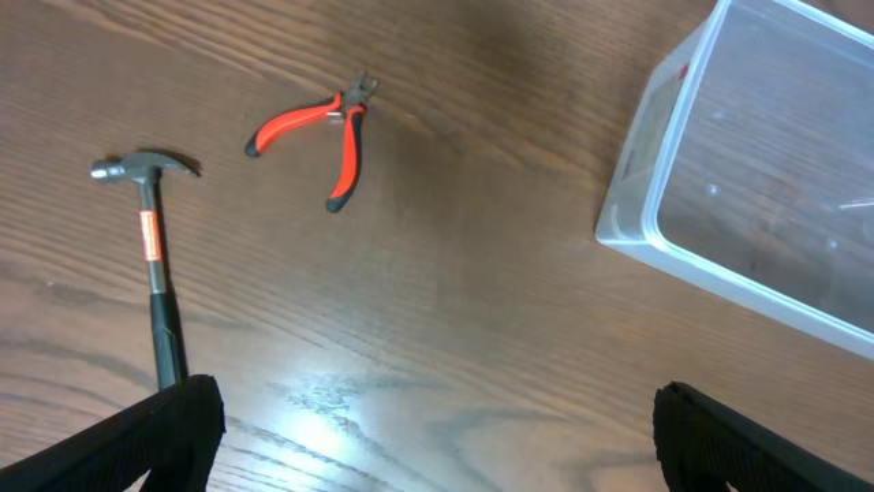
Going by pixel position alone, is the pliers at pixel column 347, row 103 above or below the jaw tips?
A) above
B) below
A) above
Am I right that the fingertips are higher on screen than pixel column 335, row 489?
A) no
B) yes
B) yes
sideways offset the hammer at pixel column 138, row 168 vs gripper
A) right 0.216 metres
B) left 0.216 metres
B) left 0.216 metres
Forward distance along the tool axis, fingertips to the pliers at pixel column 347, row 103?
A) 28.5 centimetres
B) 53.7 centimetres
A) 28.5 centimetres
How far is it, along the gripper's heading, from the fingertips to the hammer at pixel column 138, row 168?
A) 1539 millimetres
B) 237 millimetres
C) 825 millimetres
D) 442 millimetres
B) 237 millimetres
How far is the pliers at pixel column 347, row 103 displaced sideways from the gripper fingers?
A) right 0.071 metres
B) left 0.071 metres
B) left 0.071 metres
